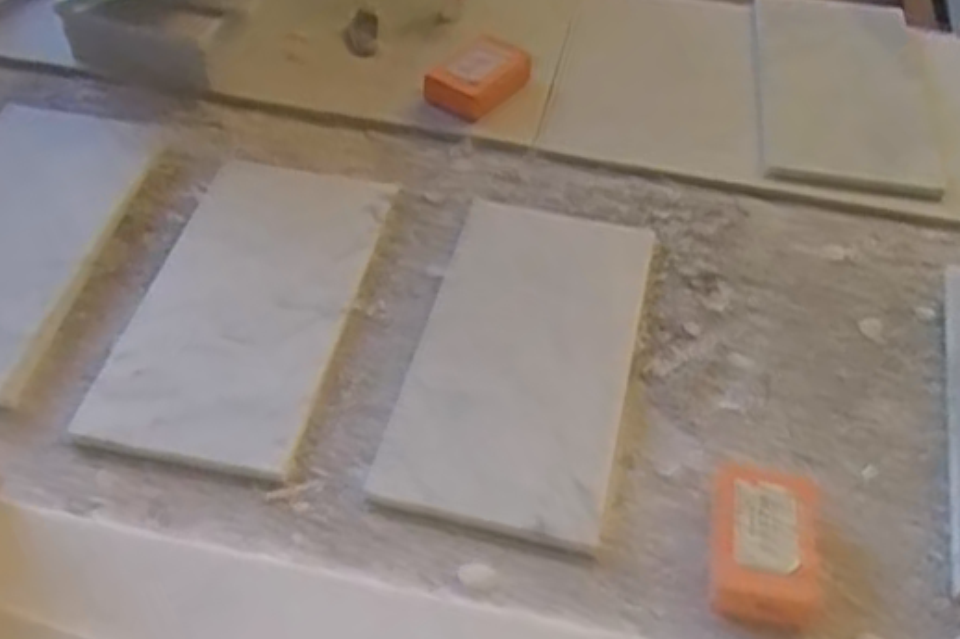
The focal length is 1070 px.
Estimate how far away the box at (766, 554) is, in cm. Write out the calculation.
Endpoints: (766, 468), (766, 624)
Actual span: about 9.5 cm
Apparent span = 624 - 468 = 156 px
Distance from the camera = focal length * actual span / apparent span = 1070 * 9.5 / 156 = 65.2 cm
